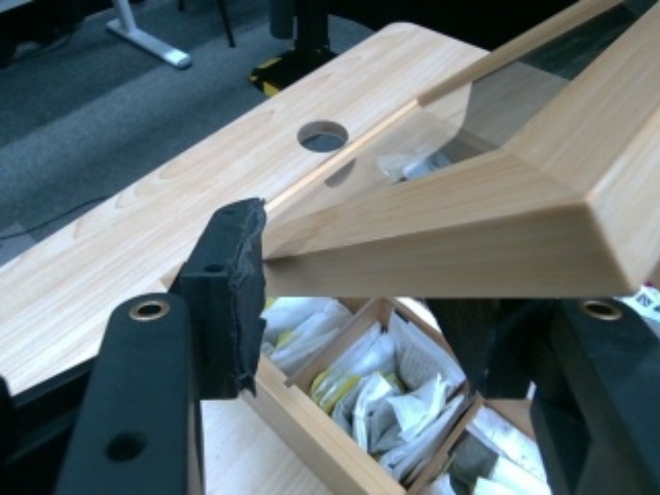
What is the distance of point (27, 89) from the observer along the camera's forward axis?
164.6 cm

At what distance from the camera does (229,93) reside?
162.9cm

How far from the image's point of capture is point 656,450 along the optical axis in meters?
0.049

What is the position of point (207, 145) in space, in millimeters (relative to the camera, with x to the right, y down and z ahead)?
(-120, -99, 431)

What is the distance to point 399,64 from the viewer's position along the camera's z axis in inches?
20.54

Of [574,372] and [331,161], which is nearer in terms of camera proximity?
[574,372]

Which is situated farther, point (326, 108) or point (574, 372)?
point (326, 108)

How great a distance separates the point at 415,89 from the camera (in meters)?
0.490

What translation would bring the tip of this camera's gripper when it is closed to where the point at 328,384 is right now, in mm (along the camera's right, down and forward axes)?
(-7, 68, 117)

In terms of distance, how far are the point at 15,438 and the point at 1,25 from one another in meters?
2.280

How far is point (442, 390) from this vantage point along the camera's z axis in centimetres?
21.9

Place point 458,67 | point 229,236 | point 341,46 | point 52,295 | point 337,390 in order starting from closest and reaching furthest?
point 229,236 < point 337,390 < point 52,295 < point 458,67 < point 341,46

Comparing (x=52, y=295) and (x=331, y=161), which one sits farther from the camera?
(x=52, y=295)

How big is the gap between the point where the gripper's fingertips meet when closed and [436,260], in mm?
40

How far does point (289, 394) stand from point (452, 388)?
3.14 inches

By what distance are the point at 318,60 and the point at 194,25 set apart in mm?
748

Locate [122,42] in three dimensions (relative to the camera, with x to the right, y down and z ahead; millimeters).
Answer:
(-875, -866, 1850)

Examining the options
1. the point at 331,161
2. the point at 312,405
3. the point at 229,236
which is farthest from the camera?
the point at 331,161

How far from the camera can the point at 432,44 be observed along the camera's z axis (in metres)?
0.550

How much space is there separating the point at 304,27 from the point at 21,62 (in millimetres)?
1204

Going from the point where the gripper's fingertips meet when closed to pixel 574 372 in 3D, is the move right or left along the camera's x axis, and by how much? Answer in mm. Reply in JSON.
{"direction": "right", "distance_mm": 30}

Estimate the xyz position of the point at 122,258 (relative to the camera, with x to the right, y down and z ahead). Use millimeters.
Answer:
(-163, 9, 346)

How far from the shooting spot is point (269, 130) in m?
0.445

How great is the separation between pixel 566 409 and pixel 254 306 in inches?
2.40

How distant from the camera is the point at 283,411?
0.683 ft

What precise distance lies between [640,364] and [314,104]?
0.447 m

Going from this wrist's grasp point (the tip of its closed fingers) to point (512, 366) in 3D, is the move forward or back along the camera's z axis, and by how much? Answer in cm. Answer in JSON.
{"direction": "back", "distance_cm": 2.6}
